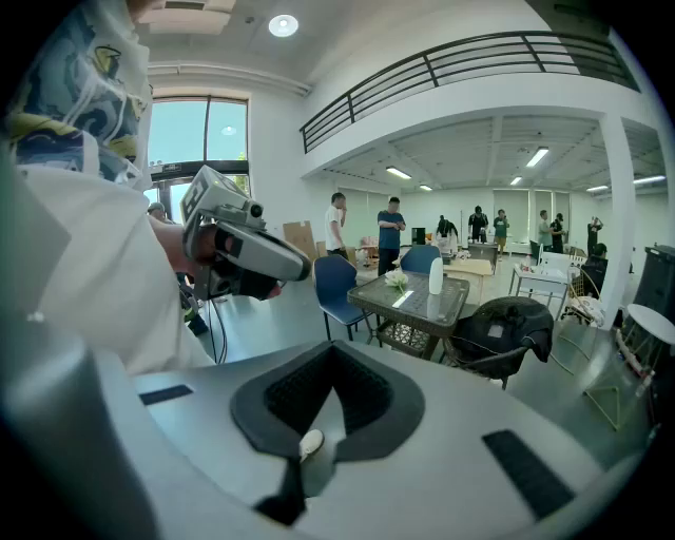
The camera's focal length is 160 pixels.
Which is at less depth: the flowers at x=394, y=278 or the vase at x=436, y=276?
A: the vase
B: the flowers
A
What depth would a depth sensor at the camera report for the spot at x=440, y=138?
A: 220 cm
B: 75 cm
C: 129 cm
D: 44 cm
A
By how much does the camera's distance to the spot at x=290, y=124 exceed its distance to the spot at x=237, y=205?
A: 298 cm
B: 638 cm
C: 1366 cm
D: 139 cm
A
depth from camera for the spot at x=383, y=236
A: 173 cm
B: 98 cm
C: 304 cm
C
